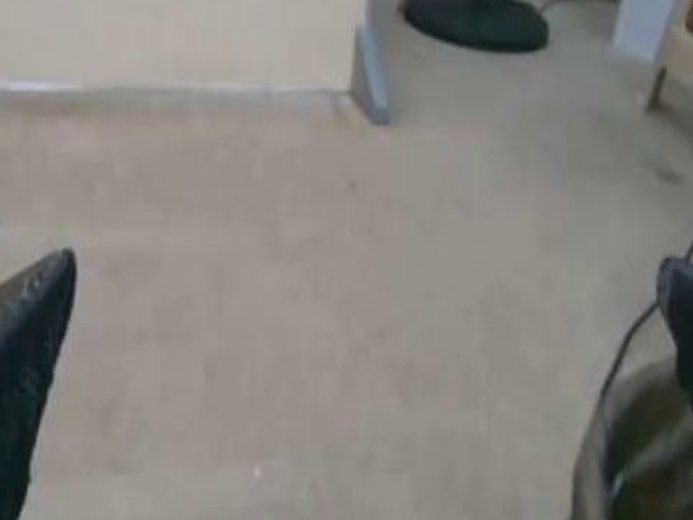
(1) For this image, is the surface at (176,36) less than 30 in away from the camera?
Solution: nope
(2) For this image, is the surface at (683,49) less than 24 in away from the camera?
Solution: nope
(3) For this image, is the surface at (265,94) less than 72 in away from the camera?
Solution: yep
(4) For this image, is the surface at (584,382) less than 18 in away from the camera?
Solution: nope
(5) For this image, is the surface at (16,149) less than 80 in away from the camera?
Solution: yep
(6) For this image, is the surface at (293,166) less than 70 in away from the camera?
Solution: yep
